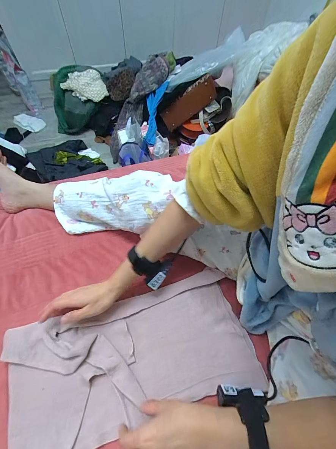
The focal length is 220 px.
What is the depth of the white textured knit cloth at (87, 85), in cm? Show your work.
Edges: (59, 85), (105, 85)
Real size: about 29.5 cm
Apparent size = 105 - 59 = 46 px
Distance = focal length * real size / apparent size = 220 * 29.5 / 46 = 141.1 cm
